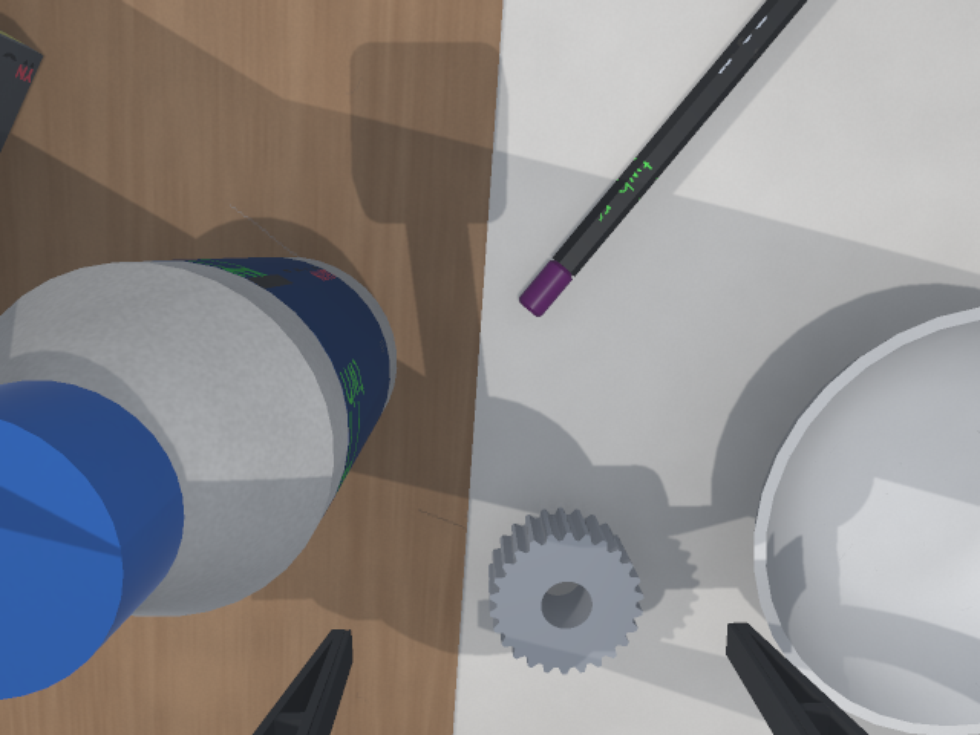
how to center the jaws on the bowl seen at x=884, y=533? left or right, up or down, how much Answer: Right: 10.1 centimeters and up: 1.5 centimeters.
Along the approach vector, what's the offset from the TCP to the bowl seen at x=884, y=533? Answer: 2.7 centimeters.
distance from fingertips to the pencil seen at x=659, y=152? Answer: 12.5 centimeters.
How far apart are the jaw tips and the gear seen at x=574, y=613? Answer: 2.3 centimeters.
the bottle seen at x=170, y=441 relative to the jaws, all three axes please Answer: Left: 5.1 centimeters, up: 7.4 centimeters and back: 6.9 centimeters.
